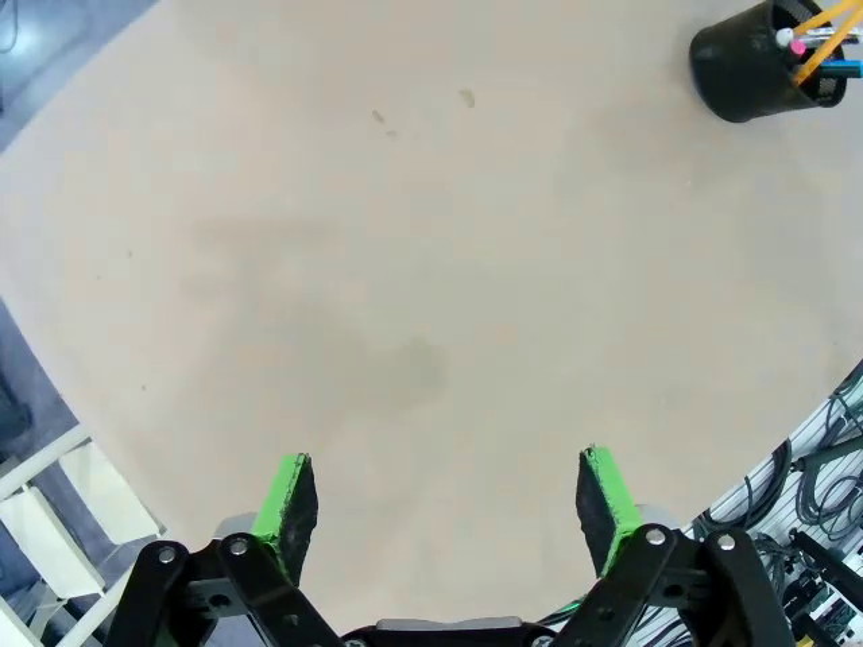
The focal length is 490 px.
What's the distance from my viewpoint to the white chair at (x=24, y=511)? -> 0.745 metres from the camera.
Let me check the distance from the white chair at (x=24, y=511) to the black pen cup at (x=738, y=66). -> I'd say 1.329 metres.
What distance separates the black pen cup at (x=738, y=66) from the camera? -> 0.244 metres.
